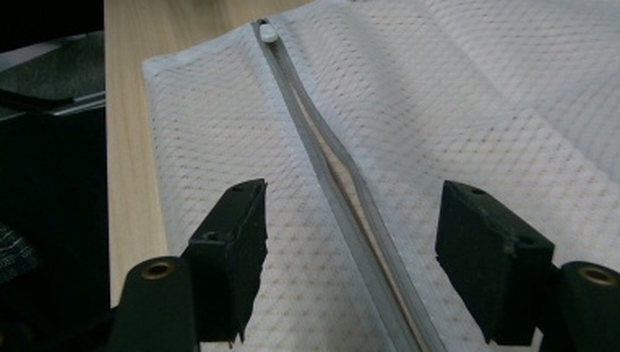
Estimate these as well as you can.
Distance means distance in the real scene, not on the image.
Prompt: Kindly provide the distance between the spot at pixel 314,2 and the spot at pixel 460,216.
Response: 8.7 in

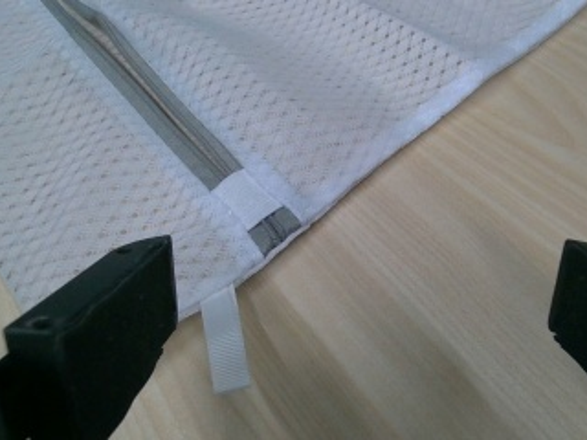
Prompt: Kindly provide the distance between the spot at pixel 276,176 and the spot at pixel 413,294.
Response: 2.7 in

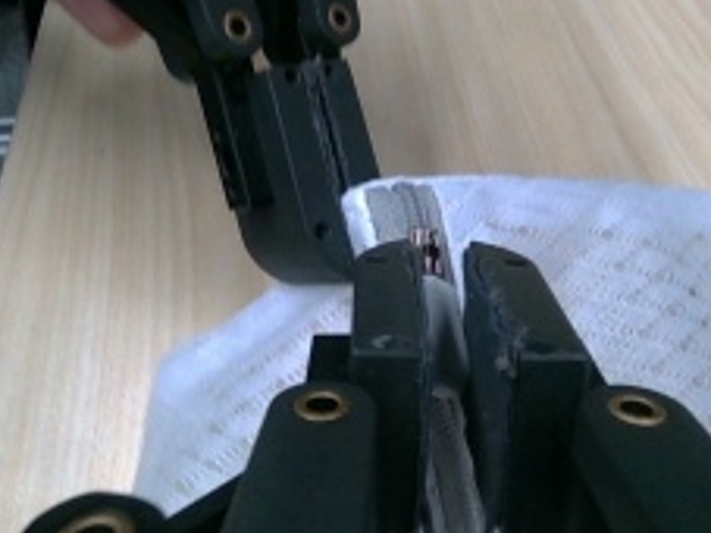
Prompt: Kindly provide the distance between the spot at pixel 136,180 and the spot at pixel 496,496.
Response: 6.5 in

